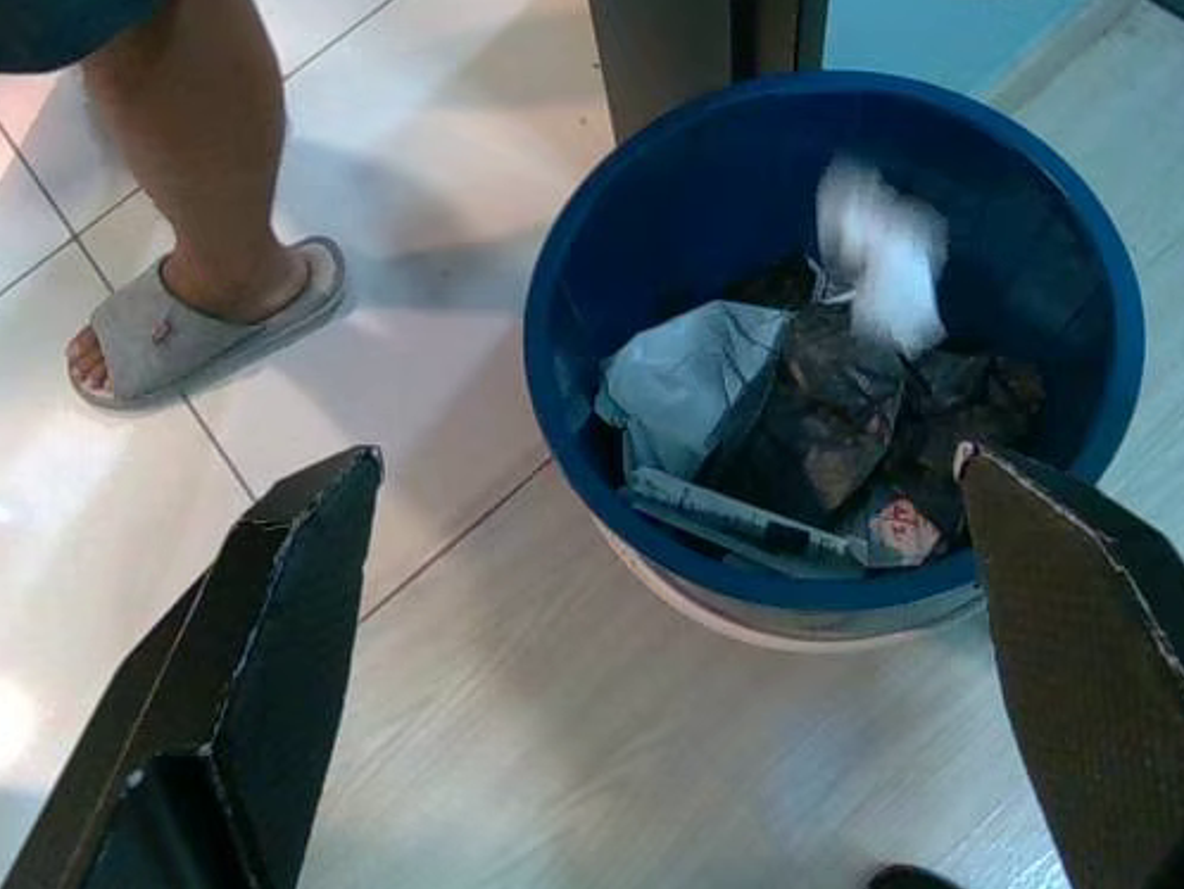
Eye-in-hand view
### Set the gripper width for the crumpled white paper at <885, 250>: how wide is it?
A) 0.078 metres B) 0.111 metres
A)

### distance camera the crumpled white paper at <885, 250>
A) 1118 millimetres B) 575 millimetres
B)

